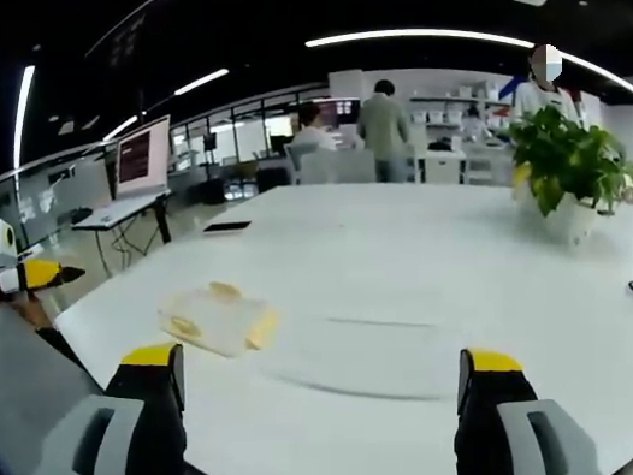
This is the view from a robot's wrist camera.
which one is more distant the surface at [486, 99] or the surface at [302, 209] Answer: the surface at [486, 99]
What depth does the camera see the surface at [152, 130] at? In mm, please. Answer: around 699 millimetres
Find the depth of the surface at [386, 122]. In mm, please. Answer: around 2583 millimetres
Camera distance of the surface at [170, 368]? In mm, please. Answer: around 76 millimetres
